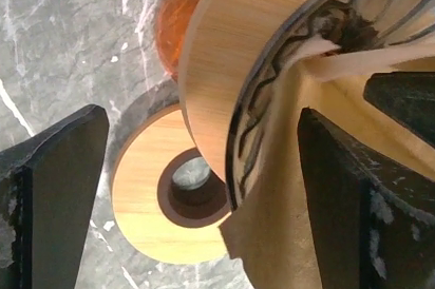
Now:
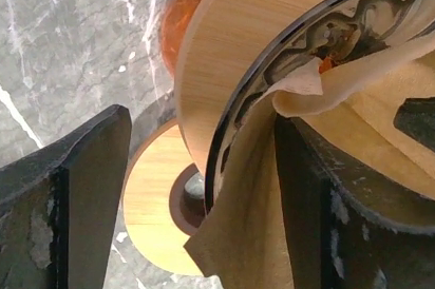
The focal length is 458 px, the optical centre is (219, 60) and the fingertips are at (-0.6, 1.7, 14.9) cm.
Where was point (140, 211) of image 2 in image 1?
[129, 199]
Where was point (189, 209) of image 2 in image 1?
[177, 199]
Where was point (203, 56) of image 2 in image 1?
[206, 45]
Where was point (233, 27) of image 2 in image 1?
[236, 19]
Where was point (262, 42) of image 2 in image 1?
[264, 32]
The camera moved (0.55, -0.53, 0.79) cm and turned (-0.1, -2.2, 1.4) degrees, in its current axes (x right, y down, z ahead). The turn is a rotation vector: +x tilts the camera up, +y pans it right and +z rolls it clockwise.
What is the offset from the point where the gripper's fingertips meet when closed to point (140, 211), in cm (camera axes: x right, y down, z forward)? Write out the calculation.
In image 1: (129, 199)
Lens distortion: small
With the camera's turn undone = (129, 199) rotated by (0.1, 2.2, -1.4) degrees = (151, 199)
Disparity in y = 199 - 211 = -12 px
Pixels from centre = 199 - 60 = 139 px
Depth = (focal length * move down - pixels from centre * move ahead) / disparity = (458 * (-0.53) - 139 * 0.79) / (-12) = (-242.74 - 109.81) / (-12) = -352.55 / (-12) = 29.4 cm
Right of the camera = (x - centre x) * depth / focal length = (140 - 219) * 29.4 / 458 = -5.1 cm
Down from the camera = (y - centre y) * depth / focal length = (211 - 60) * 29.4 / 458 = 9.7 cm
Offset = (right, down, depth) - fingertips = (-5.1, 9.7, 29.4) - (-0.6, 1.7, 14.9) = (-4.5, 8.0, 14.5) cm
Between the fingers? no
